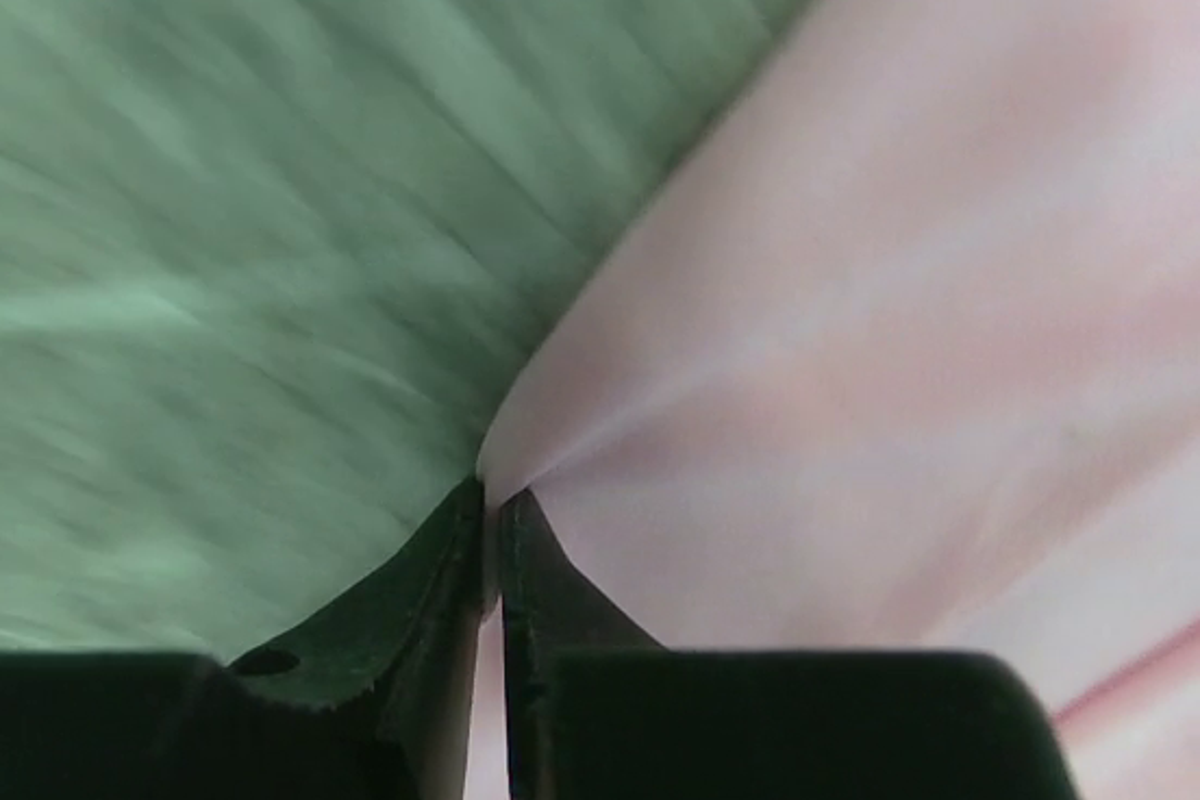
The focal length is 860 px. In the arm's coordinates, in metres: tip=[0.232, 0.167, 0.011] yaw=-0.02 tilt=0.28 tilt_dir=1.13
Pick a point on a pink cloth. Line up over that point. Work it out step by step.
Pink cloth: at (868, 396)
Spot straight below the gripper: (489, 493)
Offset right in the picture ≈ 0.067 m
Offset up in the picture ≈ 0.014 m
Picture right, in the arm's axes = (cos(yaw), sin(yaw)) = (cos(-0.02), sin(-0.02)) = (1.000, -0.020)
Picture up, in the arm's axes = (-sin(yaw), cos(yaw)) = (0.020, 1.000)
Move = offset right × picture right + offset up × picture up = 0.067 × (1.000, -0.020) + 0.014 × (0.020, 1.000) = (0.067, 0.013) m
Goal = tip + move = (0.232, 0.167) + (0.067, 0.013) = (0.299, 0.180) m
Distance to move = √(0.067² + 0.013²) = 0.068 m
Lined up before moving (within 0.02 m)? 0.068 ≥ 0.02, so no
